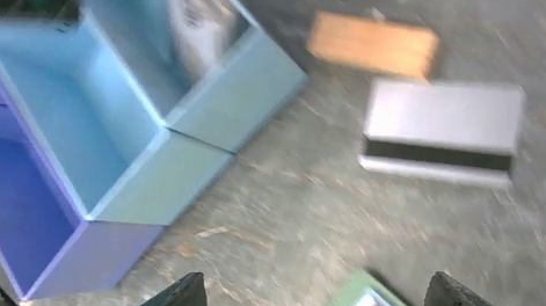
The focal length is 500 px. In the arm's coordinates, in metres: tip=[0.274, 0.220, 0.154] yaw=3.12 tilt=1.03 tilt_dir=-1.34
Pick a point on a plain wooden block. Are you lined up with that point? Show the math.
Plain wooden block: at (383, 46)
Where the gripper would land if lowered straight down: (418, 277)
Gap right in the picture ≈ -0.013 m
Gap up in the picture ≈ 0.131 m
Picture right, in the arm's axes = (cos(yaw), sin(yaw)) = (cos(3.12), sin(3.12)) = (-1.000, 0.022)
Picture up, in the arm's axes = (-sin(yaw), cos(yaw)) = (-0.022, -1.000)
Move = gap right × picture right + gap up × picture up = -0.013 × (-1.000, 0.022) + 0.131 × (-0.022, -1.000) = (0.010, -0.131) m
Goal = tip + move = (0.274, 0.220) + (0.010, -0.131) = (0.284, 0.089) m
Length of the move = √(0.010² + (-0.131)²) = 0.131 m
Lined up (within 0.02 m)? 0.131 ≥ 0.02, so no
